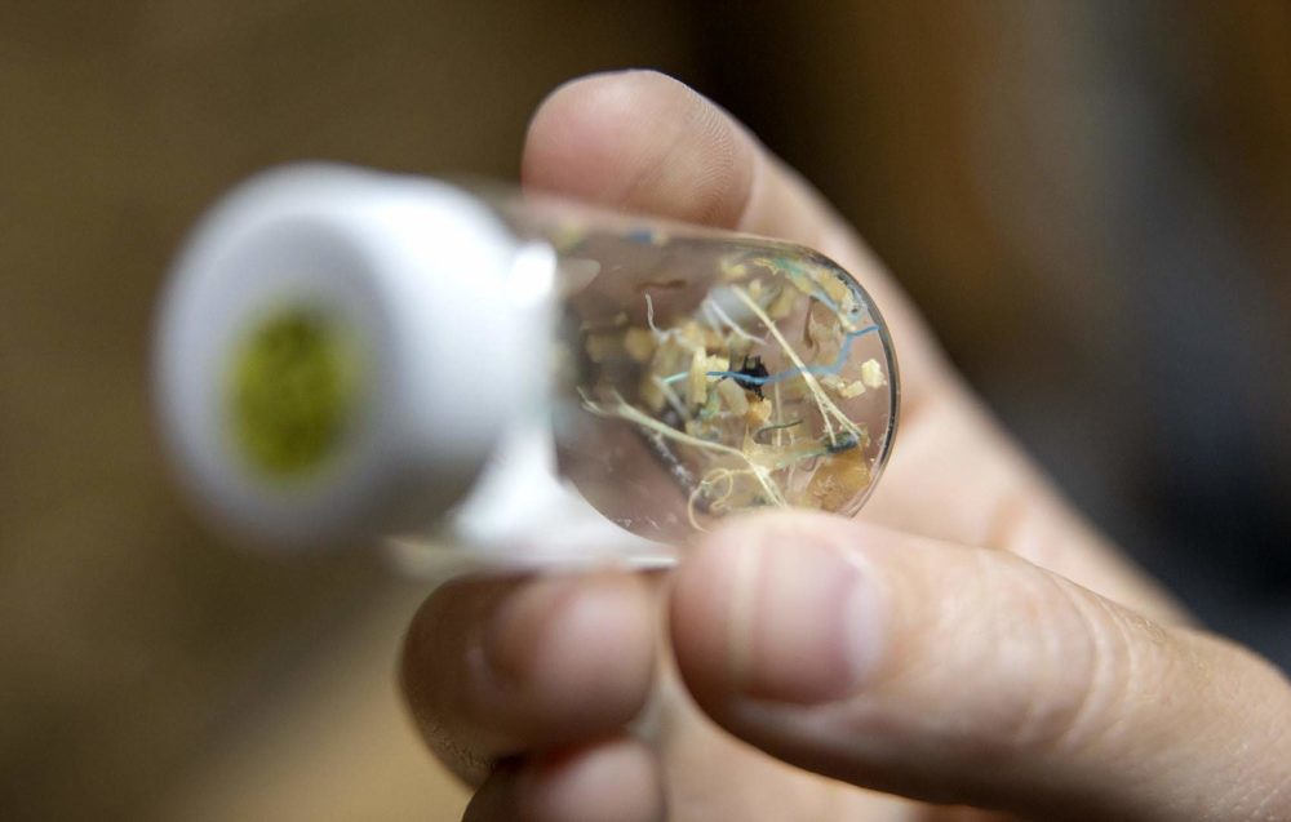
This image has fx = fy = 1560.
The white plastic cap less wide than 1 centimeter? Write 1 for yes and 0 for no.
0
How wide must the gripper open to fit around the glass vial at 506,372? Use a full sentence.
The real width of the glass vial at 506,372 is roughly 2.7 centimeters.
How far does the glass vial at 506,372 extend at its longest? Use a full sentence.
The estimate for the length of the glass vial at 506,372 is 5.4 centimeters.
How far is the glass vial at 506,372 from me, looking through this camera? Use a full sentence.
The glass vial at 506,372 sits 10.7 centimeters from the camera.
